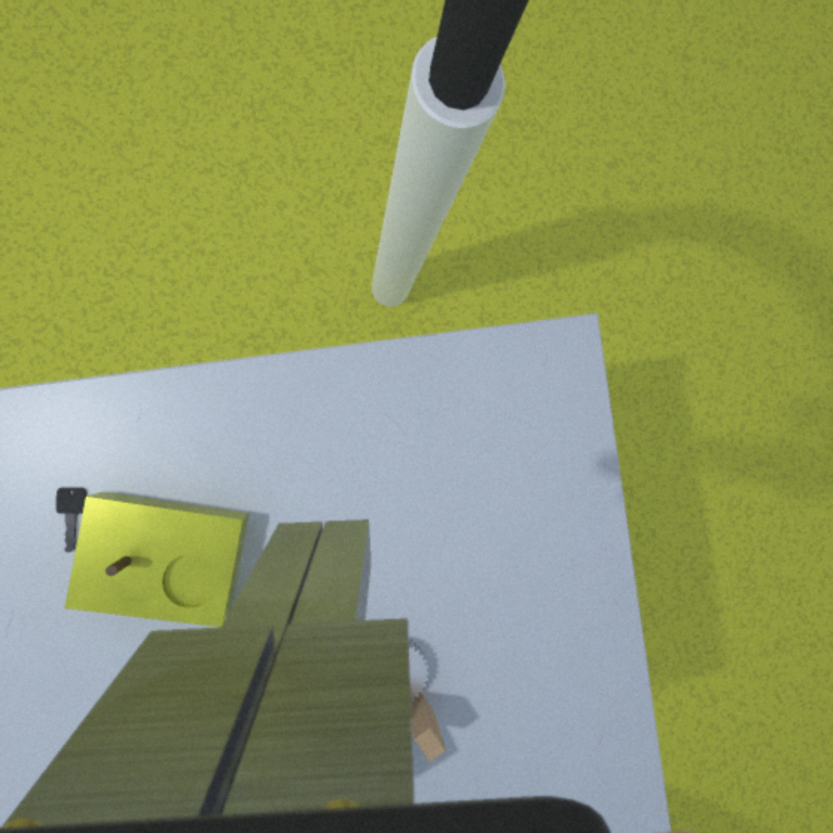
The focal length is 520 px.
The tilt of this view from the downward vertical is 8 deg.
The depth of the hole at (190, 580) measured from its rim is 6 mm.
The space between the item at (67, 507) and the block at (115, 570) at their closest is 11 mm.
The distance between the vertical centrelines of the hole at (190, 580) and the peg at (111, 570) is 55 mm.
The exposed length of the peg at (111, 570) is 28 mm.
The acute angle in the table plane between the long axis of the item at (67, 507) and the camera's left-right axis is 88 deg.
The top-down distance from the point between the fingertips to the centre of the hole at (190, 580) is 158 mm.
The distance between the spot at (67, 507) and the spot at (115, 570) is 92 mm.
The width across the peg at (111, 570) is 9 mm.
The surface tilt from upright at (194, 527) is 90 deg.
